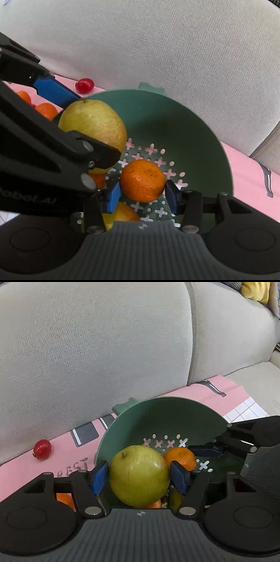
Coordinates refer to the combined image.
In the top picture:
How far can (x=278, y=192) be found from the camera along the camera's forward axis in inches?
7.91

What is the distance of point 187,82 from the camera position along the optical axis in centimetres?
22.6

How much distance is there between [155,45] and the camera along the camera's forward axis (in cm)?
20.9

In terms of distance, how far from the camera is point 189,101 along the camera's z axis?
0.24m

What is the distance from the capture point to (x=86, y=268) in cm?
3.4

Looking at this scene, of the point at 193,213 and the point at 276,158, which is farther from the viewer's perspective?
the point at 276,158

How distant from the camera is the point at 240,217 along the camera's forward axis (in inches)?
2.22

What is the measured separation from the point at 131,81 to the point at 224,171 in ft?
0.65

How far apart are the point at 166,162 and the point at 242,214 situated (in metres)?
0.15

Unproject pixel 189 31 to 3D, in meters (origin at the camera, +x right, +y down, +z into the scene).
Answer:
(0.067, -0.151, 0.182)

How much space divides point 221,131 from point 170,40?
168mm

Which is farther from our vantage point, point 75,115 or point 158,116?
point 158,116

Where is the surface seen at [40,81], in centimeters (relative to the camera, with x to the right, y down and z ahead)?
(-6.9, -4.1, 9.2)

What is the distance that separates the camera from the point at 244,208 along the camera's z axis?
0.06m

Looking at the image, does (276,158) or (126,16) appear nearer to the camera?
(126,16)

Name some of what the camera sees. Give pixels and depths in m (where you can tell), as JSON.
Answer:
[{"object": "yellowish fruit", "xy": [120, 216]}, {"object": "mandarin", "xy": [143, 180], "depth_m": 0.128}]

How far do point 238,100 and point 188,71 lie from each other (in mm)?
89

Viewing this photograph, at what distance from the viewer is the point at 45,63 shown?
11.24 inches
